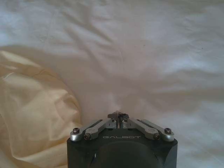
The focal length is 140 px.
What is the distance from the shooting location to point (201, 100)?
24.5cm

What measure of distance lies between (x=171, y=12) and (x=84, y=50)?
0.845ft

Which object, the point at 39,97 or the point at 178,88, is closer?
the point at 39,97

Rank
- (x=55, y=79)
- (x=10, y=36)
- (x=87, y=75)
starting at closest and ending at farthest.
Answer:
(x=55, y=79) < (x=87, y=75) < (x=10, y=36)

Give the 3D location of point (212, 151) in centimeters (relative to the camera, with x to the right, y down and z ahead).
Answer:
(15.2, 10.1, 20.4)

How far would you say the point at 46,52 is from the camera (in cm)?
30.1

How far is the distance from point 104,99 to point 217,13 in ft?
1.22

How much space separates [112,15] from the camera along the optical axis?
365mm

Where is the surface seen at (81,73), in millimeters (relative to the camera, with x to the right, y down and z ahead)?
(-60, -23, 283)

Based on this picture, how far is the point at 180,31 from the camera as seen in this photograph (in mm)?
330

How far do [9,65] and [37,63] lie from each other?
0.195 feet

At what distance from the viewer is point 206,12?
0.36 metres

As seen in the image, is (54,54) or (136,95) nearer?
(136,95)

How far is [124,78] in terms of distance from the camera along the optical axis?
0.916 ft

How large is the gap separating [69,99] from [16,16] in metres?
0.29

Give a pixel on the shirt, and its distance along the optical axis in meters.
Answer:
(35, 115), 0.212 meters

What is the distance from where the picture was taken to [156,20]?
351 millimetres

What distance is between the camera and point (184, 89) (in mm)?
260
